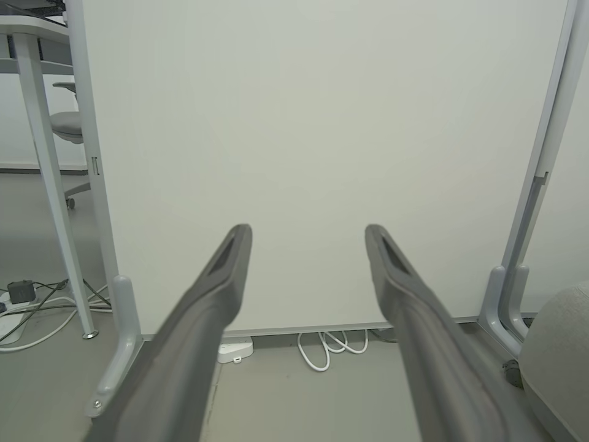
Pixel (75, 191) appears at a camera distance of 208 cm.
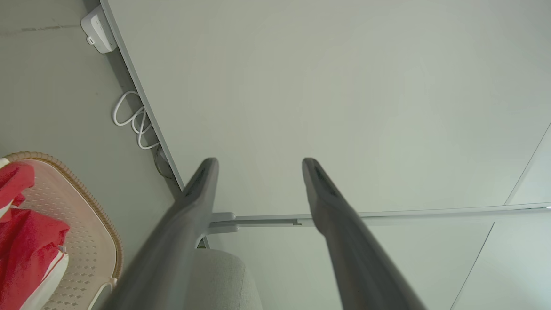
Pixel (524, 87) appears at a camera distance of 60 cm.
